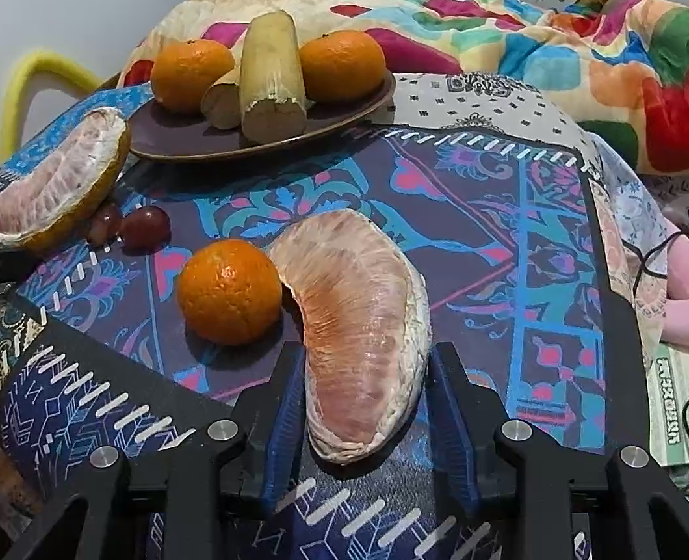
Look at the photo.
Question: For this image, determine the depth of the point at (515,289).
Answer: 147 millimeters.

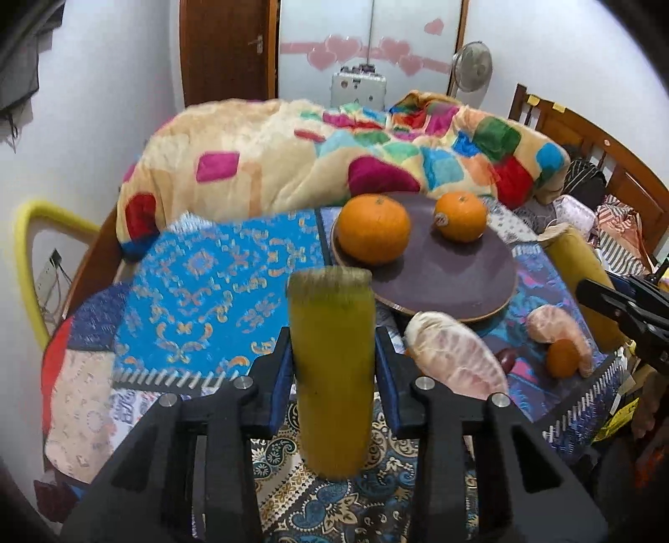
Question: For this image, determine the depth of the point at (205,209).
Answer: 444 millimeters.

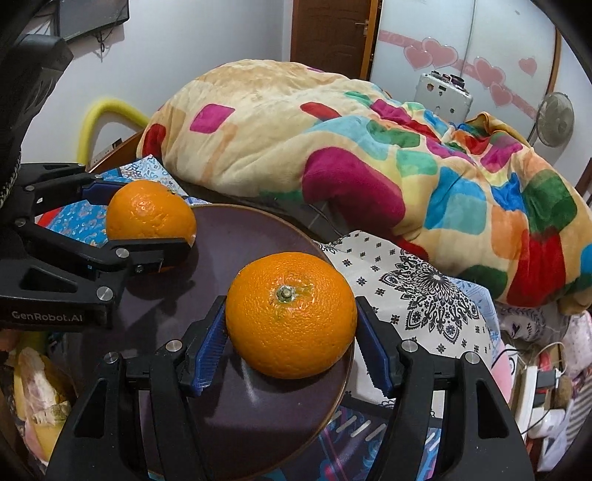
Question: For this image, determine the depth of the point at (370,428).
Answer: 96 millimeters.

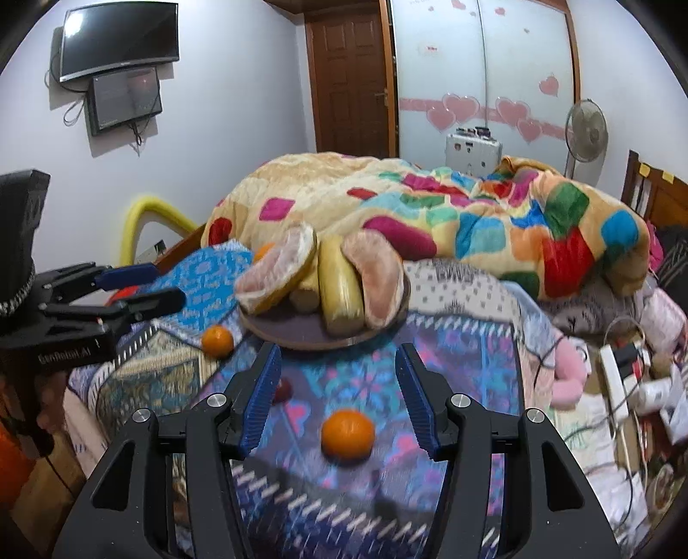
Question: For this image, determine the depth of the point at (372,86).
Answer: 2040 millimeters.

